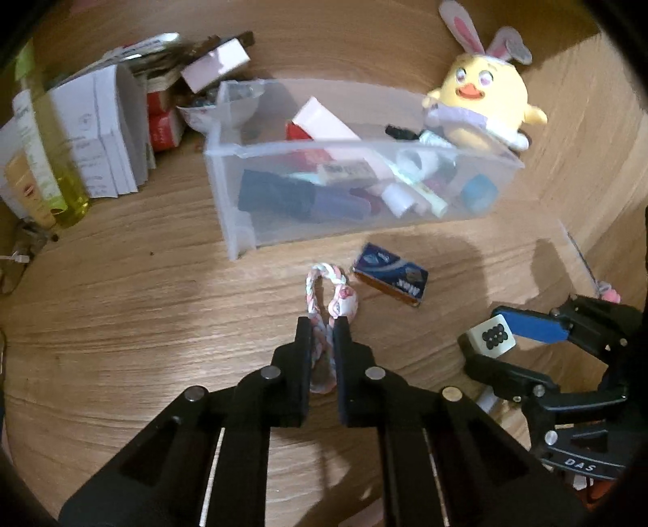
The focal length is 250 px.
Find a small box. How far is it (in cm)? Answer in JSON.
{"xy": [379, 268], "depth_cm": 15.5}
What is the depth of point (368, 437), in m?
0.100
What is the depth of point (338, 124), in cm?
20.0
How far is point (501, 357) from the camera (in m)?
0.129
